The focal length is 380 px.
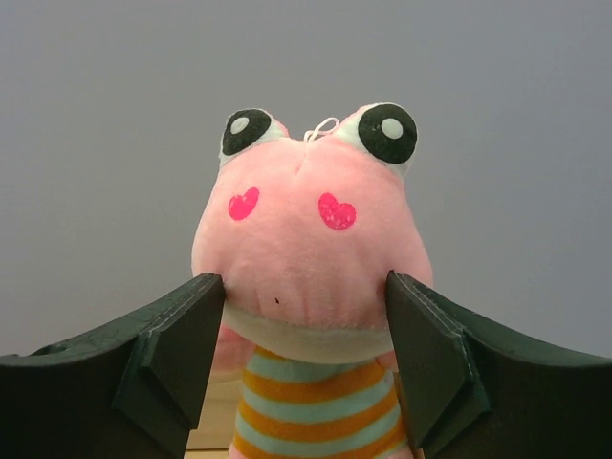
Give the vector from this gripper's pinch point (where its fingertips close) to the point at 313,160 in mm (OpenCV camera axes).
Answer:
(7, -46, 1)

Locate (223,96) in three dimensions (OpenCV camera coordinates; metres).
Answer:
(-0.083, -0.135, 0.385)

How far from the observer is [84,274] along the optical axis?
40.7 cm

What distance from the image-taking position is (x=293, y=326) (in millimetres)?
135

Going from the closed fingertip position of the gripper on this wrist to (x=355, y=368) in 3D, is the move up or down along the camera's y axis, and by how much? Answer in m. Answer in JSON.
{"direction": "down", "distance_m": 0.044}

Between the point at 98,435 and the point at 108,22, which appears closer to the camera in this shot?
the point at 98,435

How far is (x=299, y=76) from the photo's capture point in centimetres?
38.1

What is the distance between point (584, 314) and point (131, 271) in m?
0.484

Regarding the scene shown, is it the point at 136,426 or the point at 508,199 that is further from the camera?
the point at 508,199

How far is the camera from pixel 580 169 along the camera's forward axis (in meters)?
0.377

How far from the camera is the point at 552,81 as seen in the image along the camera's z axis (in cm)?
37.2

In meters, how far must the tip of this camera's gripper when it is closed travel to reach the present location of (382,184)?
0.050

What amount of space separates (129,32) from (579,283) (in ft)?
1.752

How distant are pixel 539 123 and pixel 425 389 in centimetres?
37.1

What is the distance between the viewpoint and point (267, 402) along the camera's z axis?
0.574ft

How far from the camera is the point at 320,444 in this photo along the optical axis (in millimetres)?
169

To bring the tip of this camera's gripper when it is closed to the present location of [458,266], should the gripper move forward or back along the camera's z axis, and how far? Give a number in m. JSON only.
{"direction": "forward", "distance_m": 0.246}

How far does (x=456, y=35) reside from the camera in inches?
14.65

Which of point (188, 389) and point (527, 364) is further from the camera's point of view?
point (188, 389)

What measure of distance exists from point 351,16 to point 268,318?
34.6 cm

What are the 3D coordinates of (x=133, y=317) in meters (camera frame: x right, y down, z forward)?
(-0.043, 0.023, 0.094)

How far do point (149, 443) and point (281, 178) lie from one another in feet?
0.314

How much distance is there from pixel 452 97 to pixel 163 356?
1.242 feet

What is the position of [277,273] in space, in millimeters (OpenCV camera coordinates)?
(-9, 16, 133)

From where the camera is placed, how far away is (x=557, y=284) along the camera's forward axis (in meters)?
0.391

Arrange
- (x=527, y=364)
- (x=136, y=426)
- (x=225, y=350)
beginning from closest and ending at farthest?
1. (x=527, y=364)
2. (x=136, y=426)
3. (x=225, y=350)

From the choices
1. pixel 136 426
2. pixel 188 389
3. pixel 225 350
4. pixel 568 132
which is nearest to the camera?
pixel 136 426
